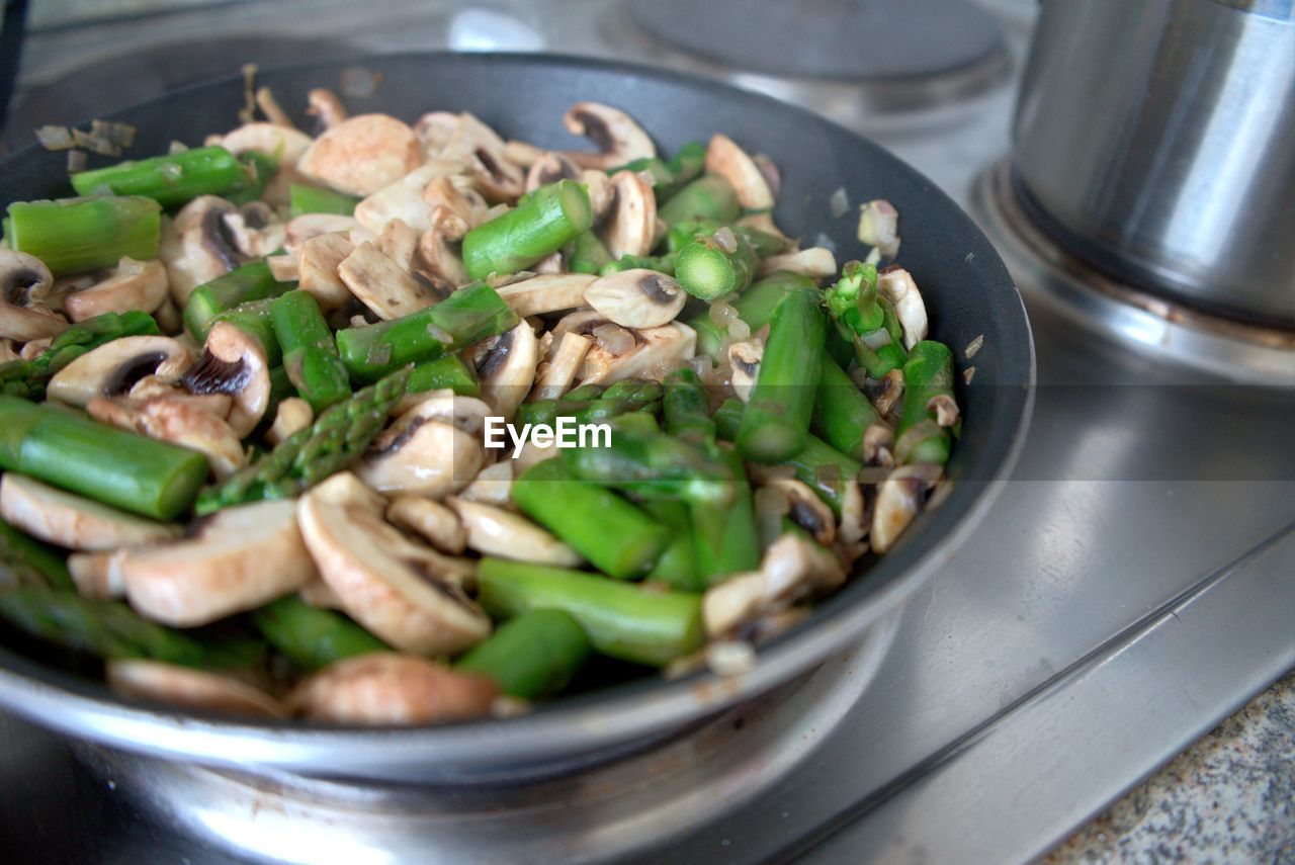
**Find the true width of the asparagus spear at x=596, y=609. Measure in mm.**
Something like 15 millimeters.

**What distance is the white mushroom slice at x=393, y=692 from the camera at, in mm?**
Maybe 258 millimeters.

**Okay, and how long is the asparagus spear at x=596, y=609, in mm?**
It's 51 millimeters long.

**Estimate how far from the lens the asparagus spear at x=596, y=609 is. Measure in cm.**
The asparagus spear at x=596, y=609 sits about 29.6 centimeters away.

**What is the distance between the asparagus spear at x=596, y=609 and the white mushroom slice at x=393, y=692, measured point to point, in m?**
Somewhere around 0.054 meters.

